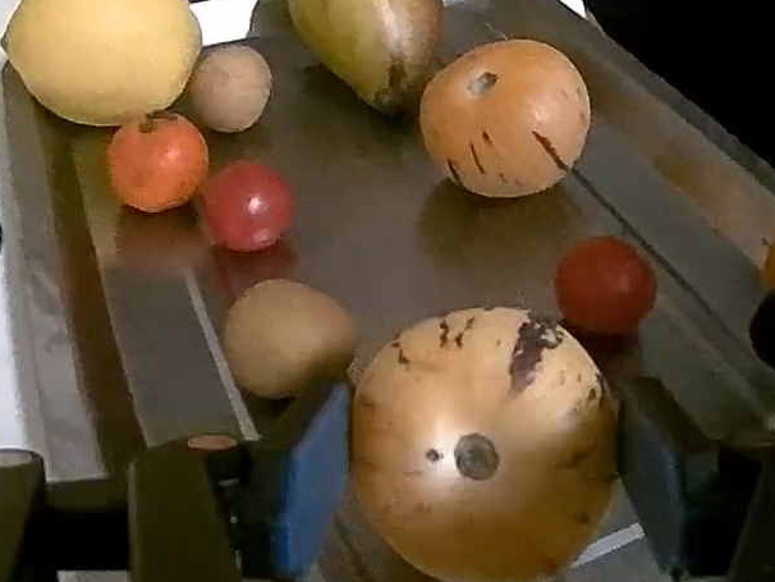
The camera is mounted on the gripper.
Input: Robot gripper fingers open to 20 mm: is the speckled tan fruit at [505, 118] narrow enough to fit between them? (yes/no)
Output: No
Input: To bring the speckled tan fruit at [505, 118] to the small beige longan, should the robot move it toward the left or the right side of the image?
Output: left
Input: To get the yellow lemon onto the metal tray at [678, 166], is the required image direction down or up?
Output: down
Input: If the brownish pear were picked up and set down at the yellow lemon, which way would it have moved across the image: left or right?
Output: left
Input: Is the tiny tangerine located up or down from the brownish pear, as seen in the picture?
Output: down
